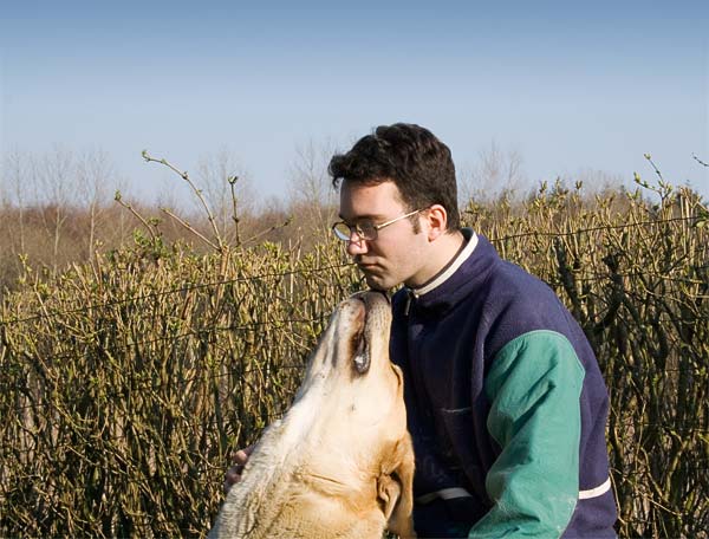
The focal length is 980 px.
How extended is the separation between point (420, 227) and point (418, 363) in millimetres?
413

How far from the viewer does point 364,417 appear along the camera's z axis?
2648mm

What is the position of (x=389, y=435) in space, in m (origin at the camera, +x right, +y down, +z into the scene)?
(0.10, 0.46, 2.70)

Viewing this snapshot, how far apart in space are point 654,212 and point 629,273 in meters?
0.39

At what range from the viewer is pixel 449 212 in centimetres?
304

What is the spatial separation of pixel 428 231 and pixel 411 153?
248 millimetres

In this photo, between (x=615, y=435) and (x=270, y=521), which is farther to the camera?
(x=615, y=435)

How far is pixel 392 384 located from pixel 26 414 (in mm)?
4954

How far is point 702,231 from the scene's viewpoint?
174 inches

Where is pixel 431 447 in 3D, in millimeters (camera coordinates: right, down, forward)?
(231, 531, 2924)

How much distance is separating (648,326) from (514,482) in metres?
2.48

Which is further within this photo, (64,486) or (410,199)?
(64,486)

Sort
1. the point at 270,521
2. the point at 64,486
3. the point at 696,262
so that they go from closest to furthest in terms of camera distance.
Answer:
1. the point at 270,521
2. the point at 696,262
3. the point at 64,486

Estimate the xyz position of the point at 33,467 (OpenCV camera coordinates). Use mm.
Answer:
(-2282, 1408, 6965)

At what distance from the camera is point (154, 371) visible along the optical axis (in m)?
6.13

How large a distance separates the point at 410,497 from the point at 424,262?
27.5 inches

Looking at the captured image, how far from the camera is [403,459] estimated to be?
9.04 feet

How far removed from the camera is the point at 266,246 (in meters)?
5.91

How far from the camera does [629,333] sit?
465 cm

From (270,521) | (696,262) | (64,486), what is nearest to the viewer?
(270,521)

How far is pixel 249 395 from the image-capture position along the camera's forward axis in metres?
5.78

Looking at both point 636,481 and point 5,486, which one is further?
point 5,486

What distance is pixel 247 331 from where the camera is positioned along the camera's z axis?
572cm
